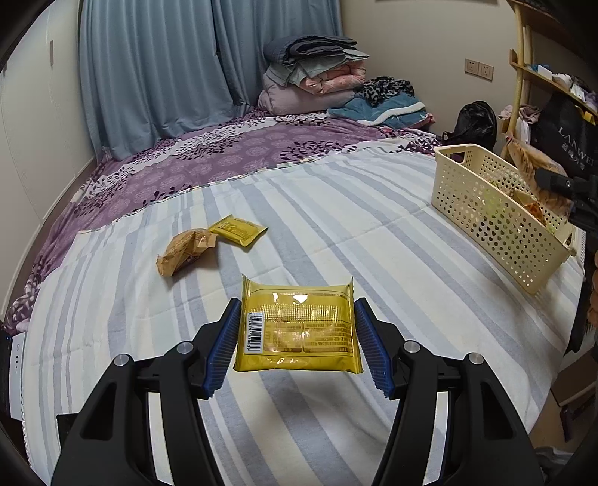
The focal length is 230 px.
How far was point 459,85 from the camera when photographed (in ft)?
2.503

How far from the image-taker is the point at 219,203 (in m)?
0.446

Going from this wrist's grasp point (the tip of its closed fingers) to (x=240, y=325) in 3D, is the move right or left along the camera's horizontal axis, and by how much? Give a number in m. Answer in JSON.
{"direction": "left", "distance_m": 0.028}

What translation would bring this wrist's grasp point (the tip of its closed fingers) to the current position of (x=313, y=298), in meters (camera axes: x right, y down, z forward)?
(0.009, -0.007, -0.010)

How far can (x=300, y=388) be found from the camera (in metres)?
0.180

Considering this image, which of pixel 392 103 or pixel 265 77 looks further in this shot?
pixel 265 77

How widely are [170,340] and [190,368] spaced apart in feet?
0.645

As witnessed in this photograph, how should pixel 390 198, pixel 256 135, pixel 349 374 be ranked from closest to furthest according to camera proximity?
pixel 349 374 < pixel 390 198 < pixel 256 135

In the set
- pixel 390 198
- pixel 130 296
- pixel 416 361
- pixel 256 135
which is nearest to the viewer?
pixel 416 361

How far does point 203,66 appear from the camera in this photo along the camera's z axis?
0.981 meters

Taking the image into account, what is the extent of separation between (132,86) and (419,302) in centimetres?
158.3

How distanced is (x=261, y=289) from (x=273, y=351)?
1.38 inches

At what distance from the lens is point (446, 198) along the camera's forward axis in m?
0.323

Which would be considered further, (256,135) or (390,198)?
(256,135)

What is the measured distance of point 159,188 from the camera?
0.680 meters

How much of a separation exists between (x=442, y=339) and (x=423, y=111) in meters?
1.377

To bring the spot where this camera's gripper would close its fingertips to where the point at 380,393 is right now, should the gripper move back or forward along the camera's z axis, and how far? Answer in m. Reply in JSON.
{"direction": "forward", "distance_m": 0.034}

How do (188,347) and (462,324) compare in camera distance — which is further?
(462,324)

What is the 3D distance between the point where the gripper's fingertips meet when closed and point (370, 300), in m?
0.143

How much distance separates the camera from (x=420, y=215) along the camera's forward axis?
1.128 feet

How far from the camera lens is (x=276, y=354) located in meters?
0.100

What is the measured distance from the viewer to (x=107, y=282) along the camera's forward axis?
296 mm

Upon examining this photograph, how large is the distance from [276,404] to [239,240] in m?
0.219

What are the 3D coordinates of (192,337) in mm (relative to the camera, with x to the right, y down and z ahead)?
(-116, 102, 224)

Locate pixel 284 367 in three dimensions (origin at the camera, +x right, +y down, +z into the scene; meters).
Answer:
(-0.006, 0.057, 0.098)

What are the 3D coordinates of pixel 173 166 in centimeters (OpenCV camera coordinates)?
(-50.1, -32.2, 80.7)

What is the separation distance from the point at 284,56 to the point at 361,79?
50.9cm
